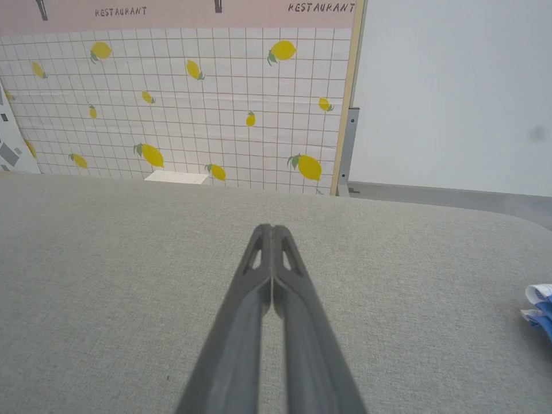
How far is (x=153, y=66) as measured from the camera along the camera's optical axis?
888mm

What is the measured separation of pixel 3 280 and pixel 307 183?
85.8cm

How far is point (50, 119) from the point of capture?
1044mm

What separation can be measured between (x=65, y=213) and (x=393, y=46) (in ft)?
3.175

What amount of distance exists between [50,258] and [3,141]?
4.129ft

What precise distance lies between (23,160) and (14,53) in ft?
1.513

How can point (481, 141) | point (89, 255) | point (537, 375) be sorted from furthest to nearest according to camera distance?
point (481, 141)
point (89, 255)
point (537, 375)

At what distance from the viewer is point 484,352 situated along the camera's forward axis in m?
0.248

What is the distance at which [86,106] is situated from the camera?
0.993 metres

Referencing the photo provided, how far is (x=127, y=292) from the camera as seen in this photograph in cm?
29.0

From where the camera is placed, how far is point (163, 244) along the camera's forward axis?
1.167ft

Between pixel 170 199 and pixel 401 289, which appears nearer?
pixel 401 289

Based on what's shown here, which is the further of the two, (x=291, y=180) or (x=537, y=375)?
(x=291, y=180)

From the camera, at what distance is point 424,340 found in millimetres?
256

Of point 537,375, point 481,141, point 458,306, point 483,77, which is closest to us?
point 537,375

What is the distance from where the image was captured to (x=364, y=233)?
0.395 meters

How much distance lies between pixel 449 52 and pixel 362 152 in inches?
15.48

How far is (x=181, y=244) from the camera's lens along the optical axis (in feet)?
1.171

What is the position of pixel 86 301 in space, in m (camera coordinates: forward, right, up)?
(0.278, -0.193, -0.097)

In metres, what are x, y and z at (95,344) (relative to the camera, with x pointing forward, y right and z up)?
(0.243, -0.161, -0.123)

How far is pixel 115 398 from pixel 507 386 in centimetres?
30.7

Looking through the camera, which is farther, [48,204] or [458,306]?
[48,204]

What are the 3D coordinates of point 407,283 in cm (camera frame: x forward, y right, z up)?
(31.4, 14.3, -8.3)
